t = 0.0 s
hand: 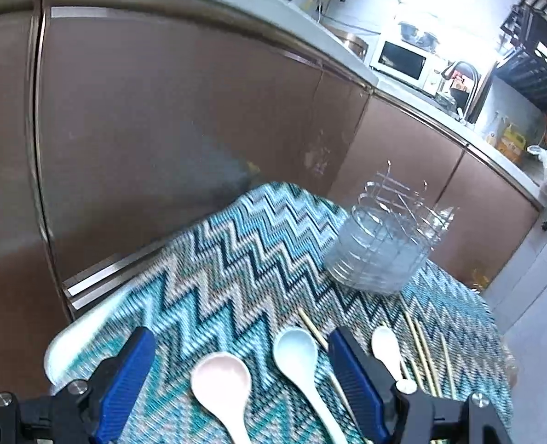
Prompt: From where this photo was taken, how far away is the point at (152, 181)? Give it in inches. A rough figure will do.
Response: 13

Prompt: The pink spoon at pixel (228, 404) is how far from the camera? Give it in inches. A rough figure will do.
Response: 8

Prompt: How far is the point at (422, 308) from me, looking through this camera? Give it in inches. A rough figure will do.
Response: 16

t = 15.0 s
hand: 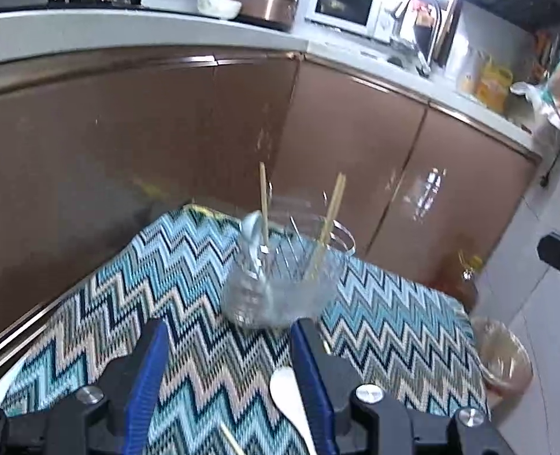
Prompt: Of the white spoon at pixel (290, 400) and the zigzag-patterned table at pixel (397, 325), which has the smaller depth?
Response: white spoon

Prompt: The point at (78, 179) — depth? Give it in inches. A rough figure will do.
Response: 16

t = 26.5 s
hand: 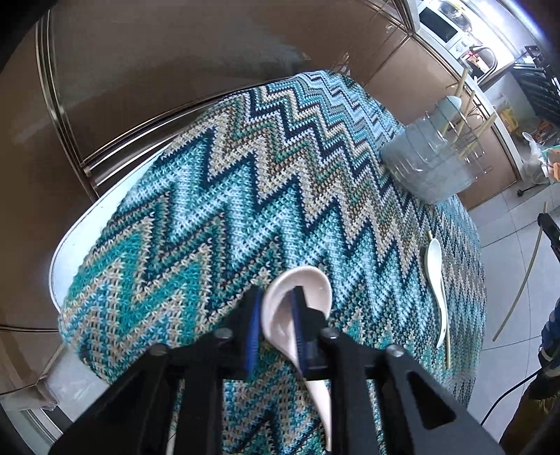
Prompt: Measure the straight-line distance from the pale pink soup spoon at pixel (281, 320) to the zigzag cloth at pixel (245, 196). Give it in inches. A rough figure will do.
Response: 3

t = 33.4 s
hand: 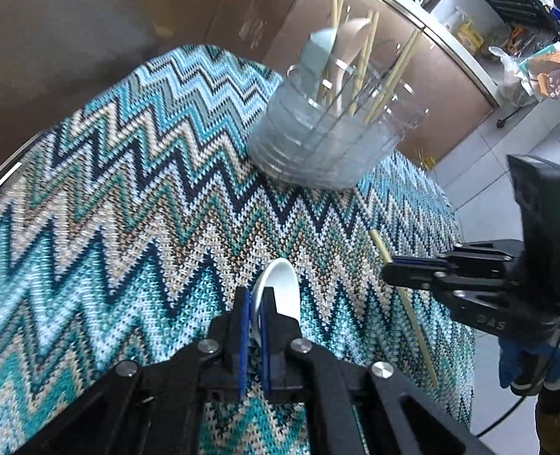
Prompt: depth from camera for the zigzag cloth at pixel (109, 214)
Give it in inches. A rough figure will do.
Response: 6

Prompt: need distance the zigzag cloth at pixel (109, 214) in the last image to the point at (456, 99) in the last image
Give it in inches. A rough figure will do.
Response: 47

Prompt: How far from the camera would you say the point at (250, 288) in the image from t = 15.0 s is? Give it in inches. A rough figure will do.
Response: 16

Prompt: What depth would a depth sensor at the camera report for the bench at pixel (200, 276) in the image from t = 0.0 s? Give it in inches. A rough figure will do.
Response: 12

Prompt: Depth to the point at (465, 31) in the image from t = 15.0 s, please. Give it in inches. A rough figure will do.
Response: 52

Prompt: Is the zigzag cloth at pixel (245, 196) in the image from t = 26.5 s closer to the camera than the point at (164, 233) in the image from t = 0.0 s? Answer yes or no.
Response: yes

